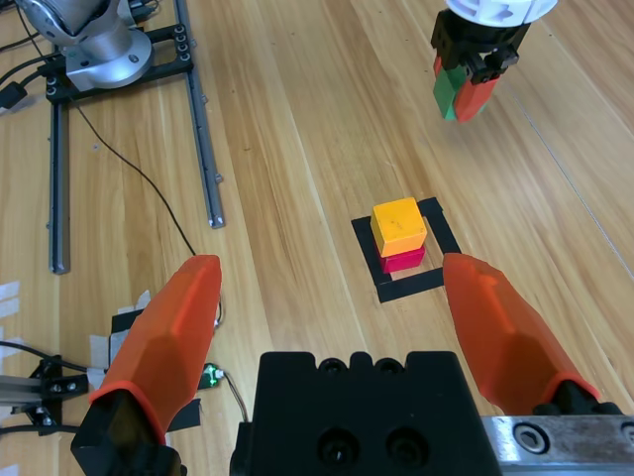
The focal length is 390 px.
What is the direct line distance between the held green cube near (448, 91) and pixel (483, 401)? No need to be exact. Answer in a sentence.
The vector from the held green cube near (448, 91) to pixel (483, 401) has a length of 29cm.
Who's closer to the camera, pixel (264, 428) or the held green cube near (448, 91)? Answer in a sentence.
Between the held green cube near (448, 91) and pixel (264, 428), the nearer to the camera turns out to be pixel (264, 428).
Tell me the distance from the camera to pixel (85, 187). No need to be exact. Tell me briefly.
The distance between the lens and pixel (85, 187) is 49cm.
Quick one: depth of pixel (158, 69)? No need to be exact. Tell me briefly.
The estimated depth of pixel (158, 69) from the camera is 53cm.
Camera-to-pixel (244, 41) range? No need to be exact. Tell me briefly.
The camera is separated from pixel (244, 41) by 58cm.
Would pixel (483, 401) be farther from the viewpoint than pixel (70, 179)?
no
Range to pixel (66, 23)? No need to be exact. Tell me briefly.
The camera sees pixel (66, 23) at a depth of 42cm.
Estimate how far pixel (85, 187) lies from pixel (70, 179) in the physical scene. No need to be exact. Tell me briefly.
The Euclidean distance from pixel (70, 179) to pixel (85, 187) measures 3cm.
